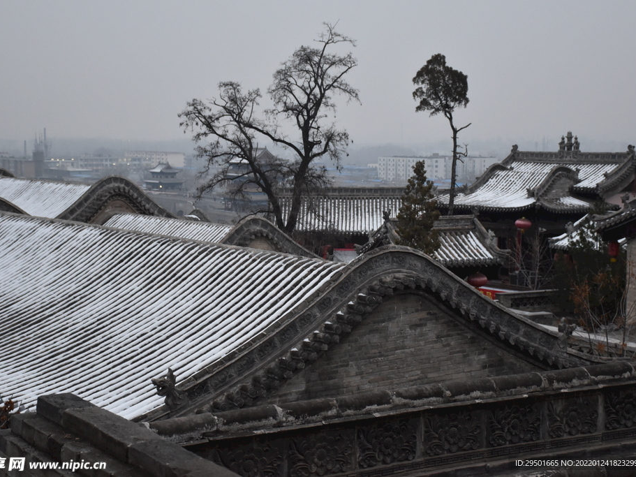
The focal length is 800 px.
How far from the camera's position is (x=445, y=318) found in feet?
32.8

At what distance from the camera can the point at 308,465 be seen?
5734 mm

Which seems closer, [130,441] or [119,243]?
[130,441]

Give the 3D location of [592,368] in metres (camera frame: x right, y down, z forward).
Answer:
(2.28, 1.08, 6.64)

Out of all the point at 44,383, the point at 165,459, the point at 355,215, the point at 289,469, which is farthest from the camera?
the point at 355,215

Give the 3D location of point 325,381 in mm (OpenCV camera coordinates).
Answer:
(88, 1632, 9094)

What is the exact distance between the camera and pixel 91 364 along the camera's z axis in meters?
10.4

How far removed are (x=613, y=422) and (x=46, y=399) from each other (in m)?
4.49

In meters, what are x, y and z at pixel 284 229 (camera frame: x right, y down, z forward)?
(-1.28, -0.35, 30.34)

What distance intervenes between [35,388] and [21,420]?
517cm

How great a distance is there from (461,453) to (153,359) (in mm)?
5027

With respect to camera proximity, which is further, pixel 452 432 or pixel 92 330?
pixel 92 330

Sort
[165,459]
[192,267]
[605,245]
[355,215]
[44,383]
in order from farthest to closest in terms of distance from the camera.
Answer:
[355,215], [605,245], [192,267], [44,383], [165,459]

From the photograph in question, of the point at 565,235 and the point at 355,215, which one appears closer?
the point at 565,235

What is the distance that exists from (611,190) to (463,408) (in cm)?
3403

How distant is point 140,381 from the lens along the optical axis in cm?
949

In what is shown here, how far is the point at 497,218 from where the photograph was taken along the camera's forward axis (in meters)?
37.9

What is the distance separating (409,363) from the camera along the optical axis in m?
9.71

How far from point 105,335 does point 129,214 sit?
13084mm

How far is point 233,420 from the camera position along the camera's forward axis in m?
5.46

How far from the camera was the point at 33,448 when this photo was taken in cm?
489

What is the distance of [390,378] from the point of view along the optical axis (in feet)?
31.3

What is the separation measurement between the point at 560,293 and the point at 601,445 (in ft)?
53.1
